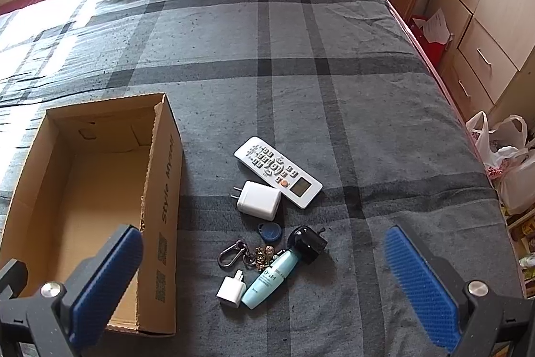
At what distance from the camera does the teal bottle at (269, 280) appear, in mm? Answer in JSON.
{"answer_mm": 322}
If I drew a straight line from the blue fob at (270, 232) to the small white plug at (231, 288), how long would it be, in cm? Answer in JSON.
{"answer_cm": 9}
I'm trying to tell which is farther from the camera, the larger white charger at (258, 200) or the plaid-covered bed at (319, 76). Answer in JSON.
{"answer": "plaid-covered bed"}
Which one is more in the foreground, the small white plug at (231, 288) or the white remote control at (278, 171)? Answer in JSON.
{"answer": "small white plug"}
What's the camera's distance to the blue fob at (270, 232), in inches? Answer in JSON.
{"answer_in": 15}
